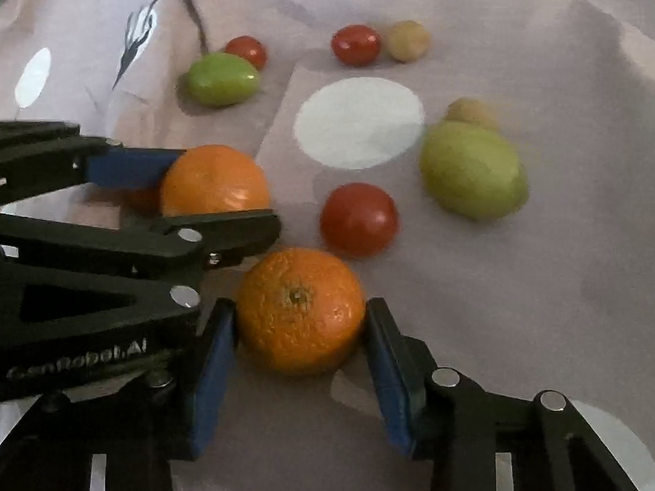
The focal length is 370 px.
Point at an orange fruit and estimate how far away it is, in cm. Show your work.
Pixel: (301, 305)
Edges: (237, 311), (364, 311)
Apparent size = 364 − 237 = 127 px
Physical size ≈ 3.8 cm
Depth = focal length × physical size ÷ apparent size = 370 × 3.8 ÷ 127 = 11.1 cm
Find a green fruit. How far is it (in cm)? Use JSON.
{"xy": [472, 170], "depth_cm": 12.2}
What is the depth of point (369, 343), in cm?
10.3
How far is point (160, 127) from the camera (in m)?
0.20
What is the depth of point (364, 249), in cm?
13.2
